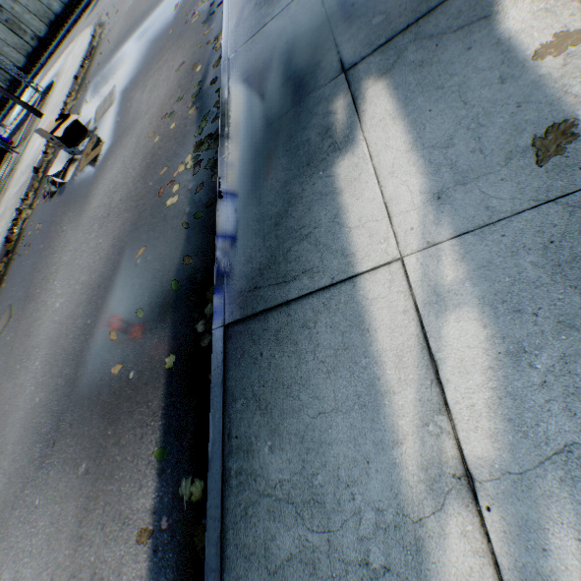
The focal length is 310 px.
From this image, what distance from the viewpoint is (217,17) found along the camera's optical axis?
217 inches

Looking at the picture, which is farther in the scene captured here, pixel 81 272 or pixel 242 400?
pixel 81 272

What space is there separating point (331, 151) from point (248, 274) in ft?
3.67

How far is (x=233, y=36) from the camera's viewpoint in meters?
4.24

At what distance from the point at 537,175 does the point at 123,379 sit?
364 cm

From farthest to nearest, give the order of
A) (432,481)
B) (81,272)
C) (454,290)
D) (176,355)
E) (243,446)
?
(81,272), (176,355), (243,446), (454,290), (432,481)

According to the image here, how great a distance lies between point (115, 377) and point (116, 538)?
138 centimetres

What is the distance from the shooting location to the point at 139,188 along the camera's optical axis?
4.77 metres

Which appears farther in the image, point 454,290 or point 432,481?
point 454,290

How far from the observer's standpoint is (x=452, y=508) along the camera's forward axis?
4.06 ft

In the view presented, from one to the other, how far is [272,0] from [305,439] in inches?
198

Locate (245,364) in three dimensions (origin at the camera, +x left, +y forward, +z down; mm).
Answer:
(297, 2103, 485)

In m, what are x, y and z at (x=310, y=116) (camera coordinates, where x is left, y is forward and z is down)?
(-0.17, 2.64, -1.48)

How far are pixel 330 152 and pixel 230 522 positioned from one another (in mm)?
2463

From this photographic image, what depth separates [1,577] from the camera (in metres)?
3.22

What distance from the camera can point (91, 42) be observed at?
12.7m

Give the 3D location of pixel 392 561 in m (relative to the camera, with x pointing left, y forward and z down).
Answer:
(-0.42, 1.29, 1.10)

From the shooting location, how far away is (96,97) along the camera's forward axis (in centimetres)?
894

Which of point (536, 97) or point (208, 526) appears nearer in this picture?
point (536, 97)

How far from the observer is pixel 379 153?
2060 mm

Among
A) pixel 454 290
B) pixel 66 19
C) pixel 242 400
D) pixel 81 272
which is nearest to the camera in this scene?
pixel 454 290

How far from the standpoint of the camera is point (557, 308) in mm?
1253

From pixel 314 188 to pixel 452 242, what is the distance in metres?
1.10
